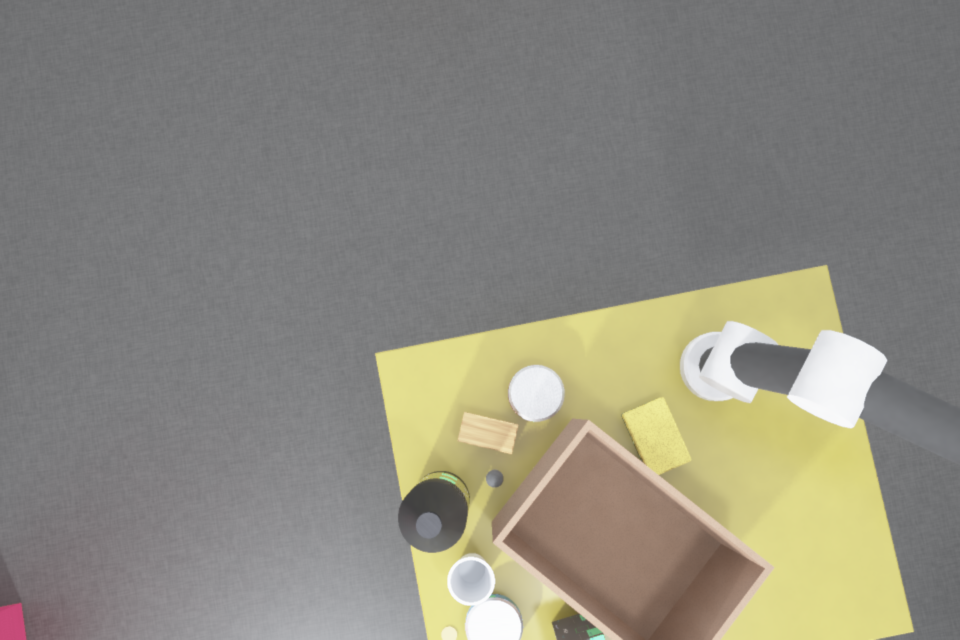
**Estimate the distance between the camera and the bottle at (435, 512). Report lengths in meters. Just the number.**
1.09

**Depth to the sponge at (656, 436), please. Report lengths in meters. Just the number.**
1.36

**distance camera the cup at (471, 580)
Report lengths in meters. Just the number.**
1.36

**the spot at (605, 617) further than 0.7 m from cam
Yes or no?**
yes

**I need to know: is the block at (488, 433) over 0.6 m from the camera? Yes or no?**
yes

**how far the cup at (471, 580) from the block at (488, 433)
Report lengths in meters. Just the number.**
0.23

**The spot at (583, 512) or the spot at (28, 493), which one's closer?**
spot at (583, 512)

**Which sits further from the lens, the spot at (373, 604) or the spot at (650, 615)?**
spot at (373, 604)

